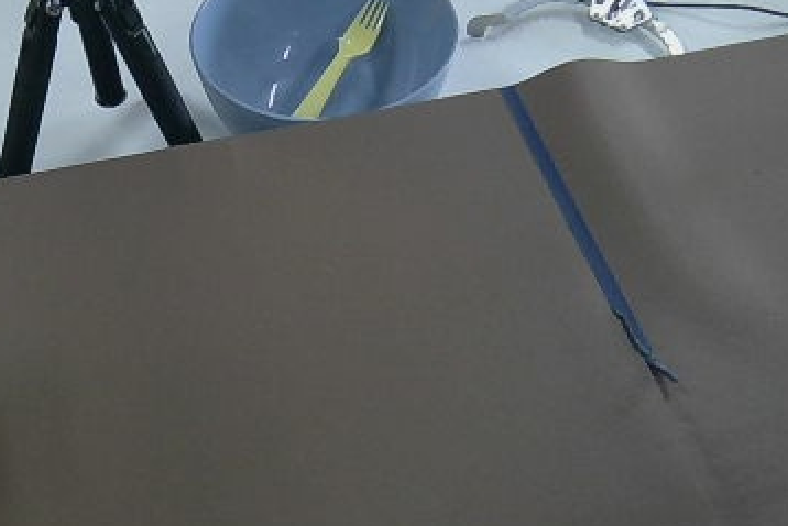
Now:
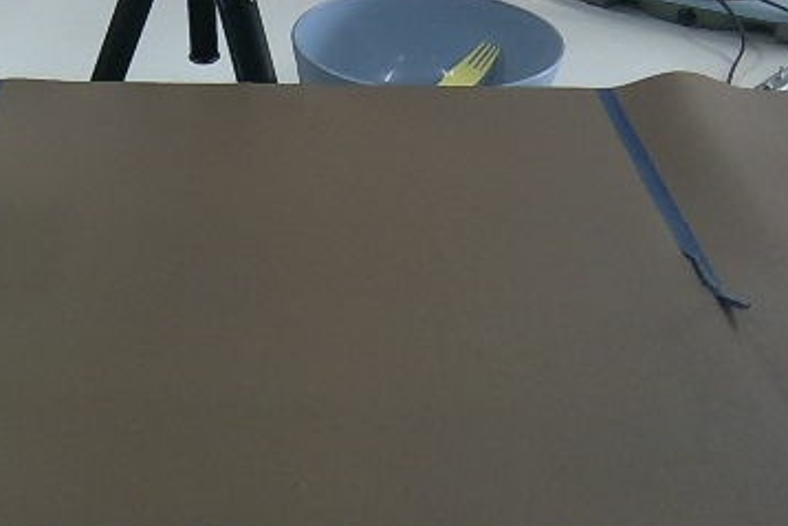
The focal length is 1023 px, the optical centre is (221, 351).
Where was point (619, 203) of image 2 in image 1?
[549, 257]
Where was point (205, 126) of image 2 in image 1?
[150, 223]
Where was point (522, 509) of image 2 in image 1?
out of view
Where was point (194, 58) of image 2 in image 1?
[101, 101]
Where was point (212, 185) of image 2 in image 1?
[181, 310]
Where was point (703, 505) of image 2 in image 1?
out of view
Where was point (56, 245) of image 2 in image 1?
[62, 424]
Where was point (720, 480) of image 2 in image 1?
out of view
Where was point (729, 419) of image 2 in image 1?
[677, 512]
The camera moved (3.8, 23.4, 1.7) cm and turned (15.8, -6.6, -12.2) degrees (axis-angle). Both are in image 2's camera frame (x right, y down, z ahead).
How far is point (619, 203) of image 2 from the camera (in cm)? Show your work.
In image 1: (549, 257)
Lens distortion: small
With the camera's turn undone = (549, 257) rotated by (-15.8, 6.6, 12.2) degrees = (676, 633)
Parallax in y = 633 - 203 = 430 px
Pixels from centre = 633 - 351 = 282 px
Depth = (focal length * move down - pixels from centre * move ahead) / parallax = (1023 * 23.4 - 282 * 1.7) / 430 = (23938.2 - 479.4) / 430 = 23458.8 / 430 = 54.6 cm
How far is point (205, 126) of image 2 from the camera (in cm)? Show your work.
In image 1: (150, 223)
Lens distortion: small
With the camera's turn undone = (150, 223) rotated by (-15.8, 6.6, 12.2) degrees = (266, 506)
Parallax in y = 506 - 126 = 380 px
Pixels from centre = 506 - 351 = 155 px
Depth = (focal length * move down - pixels from centre * move ahead) / parallax = (1023 * 23.4 - 155 * 1.7) / 380 = (23938.2 - 263.5) / 380 = 23674.7 / 380 = 62.3 cm
